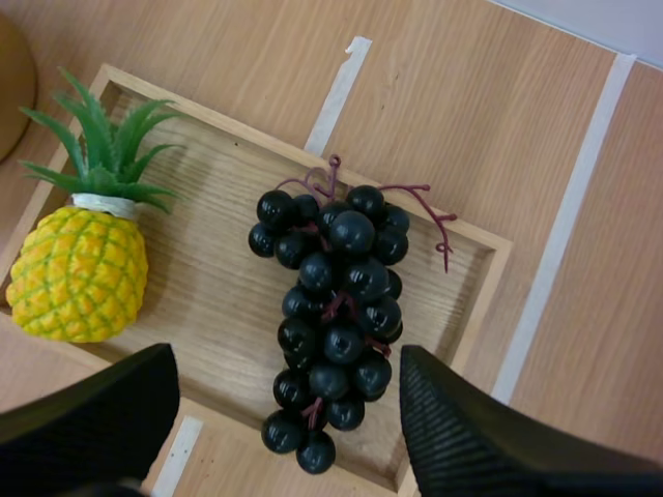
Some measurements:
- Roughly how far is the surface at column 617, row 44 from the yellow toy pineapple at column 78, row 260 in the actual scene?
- 13.4 in.
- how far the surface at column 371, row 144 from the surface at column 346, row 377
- 5.7 in.
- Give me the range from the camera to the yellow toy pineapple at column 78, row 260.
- 7.3 in.
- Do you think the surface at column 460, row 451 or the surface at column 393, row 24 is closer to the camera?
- The surface at column 460, row 451.
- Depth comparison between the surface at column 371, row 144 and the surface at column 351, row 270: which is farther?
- The surface at column 371, row 144.
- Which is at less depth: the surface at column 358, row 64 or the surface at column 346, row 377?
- The surface at column 346, row 377.
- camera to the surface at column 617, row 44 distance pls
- 10.1 in.
